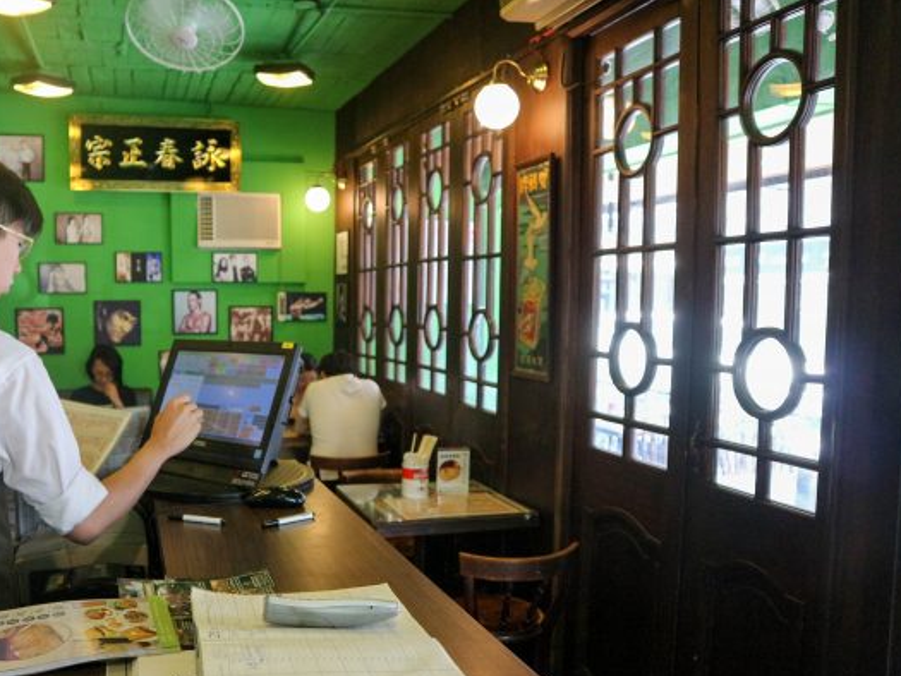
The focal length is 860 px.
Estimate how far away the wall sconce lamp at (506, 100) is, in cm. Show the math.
Opposite edges: (544, 62), (483, 129)
Actual span ≈ 34.3 cm
Span in pixels = sqrt((544 - 483)^2 + (129 - 62)^2) = 91 px
Depth = focal length * actual span / span in pixels = 860 * 34.3 / 91 = 324.2 cm
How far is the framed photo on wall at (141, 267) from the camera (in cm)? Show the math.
Opposite edges: (114, 267), (163, 267)
Actual span ≈ 35.9 cm
Span in pixels = 163 - 114 = 49 px
Depth = focal length * actual span / span in pixels = 860 * 35.9 / 49 = 630.1 cm
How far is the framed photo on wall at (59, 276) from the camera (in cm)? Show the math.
Opposite edges: (38, 278), (86, 278)
Actual span ≈ 35.2 cm
Span in pixels = 86 - 38 = 48 px
Depth = focal length * actual span / span in pixels = 860 * 35.2 / 48 = 630.7 cm
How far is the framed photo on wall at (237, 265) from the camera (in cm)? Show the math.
Opposite edges: (211, 267), (258, 267)
Actual span ≈ 36.0 cm
Span in pixels = 258 - 211 = 47 px
Depth = focal length * actual span / span in pixels = 860 * 36.0 / 47 = 658.7 cm
